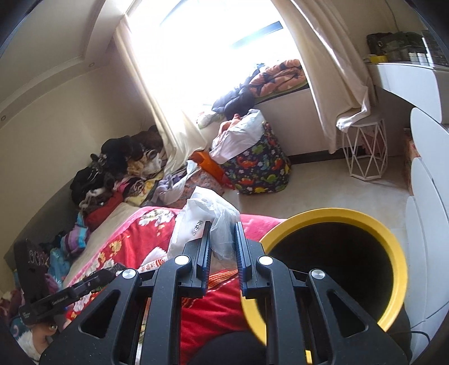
Q: is the white plastic bag at (242,136) farther from the camera than the yellow bin at (343,242) or closer? one word please
A: farther
Q: I need the image direction: is the yellow bin at (343,242) up or down from the white plastic bag at (242,136) in this shot?
A: down
Q: As the image shows it, is the yellow bin at (343,242) left or right of the white plastic bag at (242,136)?
A: right
